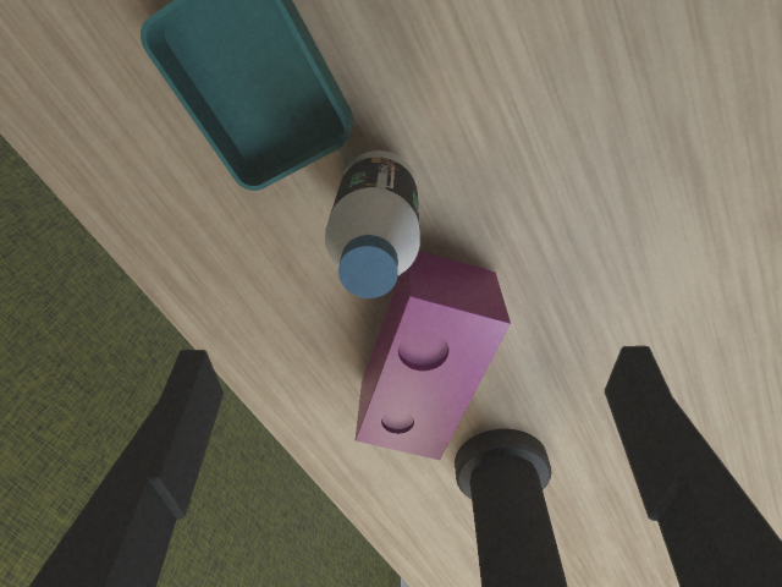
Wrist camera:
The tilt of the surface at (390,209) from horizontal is 60°.
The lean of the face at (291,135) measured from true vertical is 90°.
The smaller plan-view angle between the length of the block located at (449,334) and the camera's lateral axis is 73°.
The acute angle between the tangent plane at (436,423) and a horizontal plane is 0°.
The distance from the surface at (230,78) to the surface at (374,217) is 143 millimeters.
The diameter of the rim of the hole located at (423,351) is 35 millimeters.
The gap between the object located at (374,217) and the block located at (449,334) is 24 millimeters.
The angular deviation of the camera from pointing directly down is 32°.
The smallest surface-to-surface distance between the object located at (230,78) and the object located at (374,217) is 16 millimeters.
